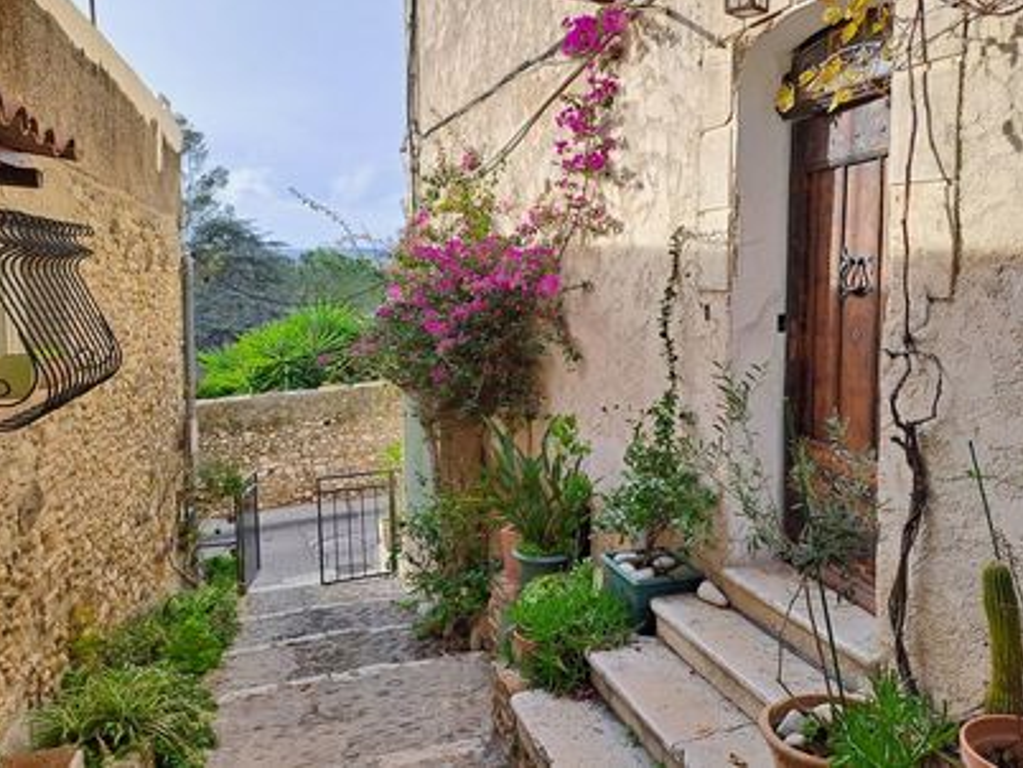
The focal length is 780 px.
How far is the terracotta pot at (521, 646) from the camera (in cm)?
357.8
